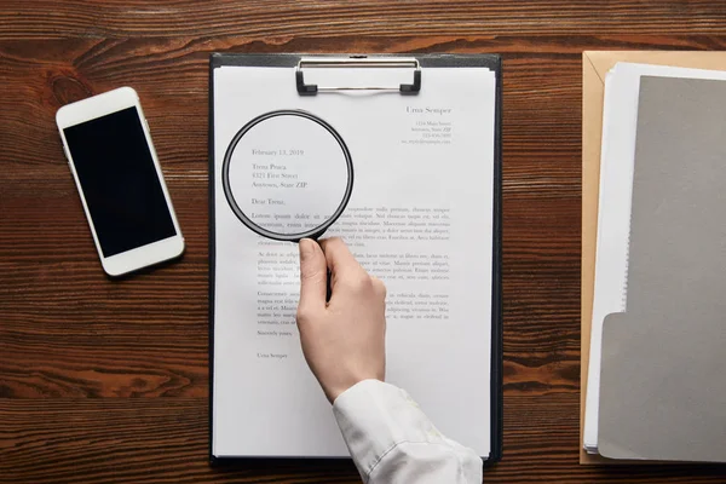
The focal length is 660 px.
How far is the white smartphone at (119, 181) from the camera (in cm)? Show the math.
Edges: (93, 97), (148, 267)
Physical span parallel to the image plane ≈ 20.4 cm
Span in pixels = √((148 - 93)² + (267 - 97)²) = 179 px
Depth = focal length · physical span / span in pixels = 660 · 20.4 / 179 = 75.2 cm
